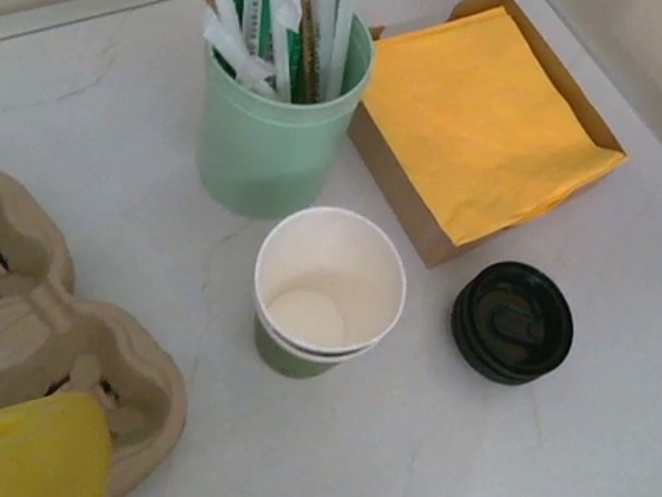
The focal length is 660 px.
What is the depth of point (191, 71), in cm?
56.0
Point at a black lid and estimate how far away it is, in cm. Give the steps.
Pixel: (512, 320)
Opposite edges: (478, 274), (545, 374)
Span in pixels = √((545 - 478)² + (374 - 274)²) = 120 px
Real span ≈ 8.8 cm
Distance from the camera = focal length × real span / span in pixels = 660 × 8.8 / 120 = 48.4 cm
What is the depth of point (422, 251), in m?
0.539
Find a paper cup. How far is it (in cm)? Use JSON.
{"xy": [328, 283], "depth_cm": 46.5}
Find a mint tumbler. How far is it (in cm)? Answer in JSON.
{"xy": [276, 133], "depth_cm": 41.2}
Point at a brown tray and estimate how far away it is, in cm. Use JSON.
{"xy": [398, 196], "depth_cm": 54.0}
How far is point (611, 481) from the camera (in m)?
0.506
